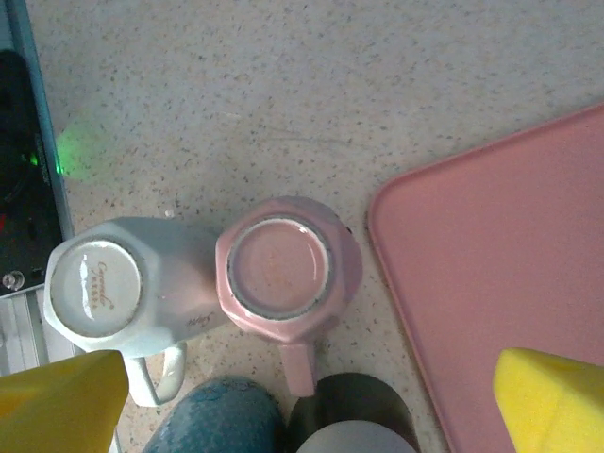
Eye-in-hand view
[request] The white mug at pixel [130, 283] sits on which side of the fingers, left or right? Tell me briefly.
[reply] From what I can see, left.
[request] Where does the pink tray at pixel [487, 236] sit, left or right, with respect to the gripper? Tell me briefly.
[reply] Right, as far as I can tell.
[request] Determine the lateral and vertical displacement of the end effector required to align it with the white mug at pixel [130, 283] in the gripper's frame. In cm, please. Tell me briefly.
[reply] Go 8.1 centimetres left and 2.4 centimetres down.
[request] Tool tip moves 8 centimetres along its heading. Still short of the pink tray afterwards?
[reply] Yes
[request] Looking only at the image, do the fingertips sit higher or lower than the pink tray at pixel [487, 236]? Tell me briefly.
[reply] The fingertips are lower in the image.
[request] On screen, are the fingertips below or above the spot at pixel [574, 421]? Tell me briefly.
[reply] In the photo, the fingertips are above the spot at pixel [574, 421].
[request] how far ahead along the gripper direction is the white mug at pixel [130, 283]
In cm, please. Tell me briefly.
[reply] Approx. 7.2 centimetres.
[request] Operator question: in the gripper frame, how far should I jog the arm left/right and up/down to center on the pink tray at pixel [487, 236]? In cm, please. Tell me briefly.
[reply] You'd move 12.9 centimetres right and 4.8 centimetres down.
